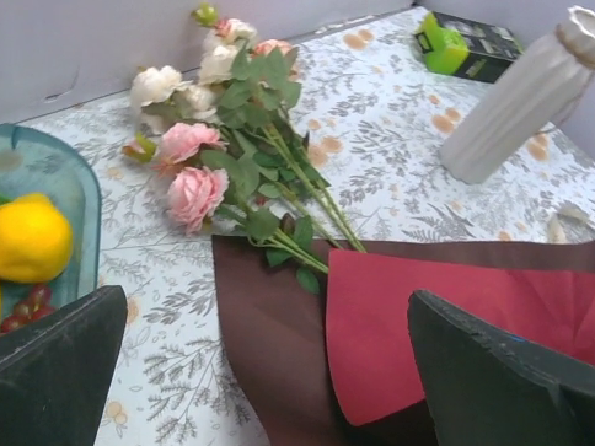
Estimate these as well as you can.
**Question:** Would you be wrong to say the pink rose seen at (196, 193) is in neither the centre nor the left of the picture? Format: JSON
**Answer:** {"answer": "yes"}

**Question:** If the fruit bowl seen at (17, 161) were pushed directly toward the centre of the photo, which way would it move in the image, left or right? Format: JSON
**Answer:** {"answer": "right"}

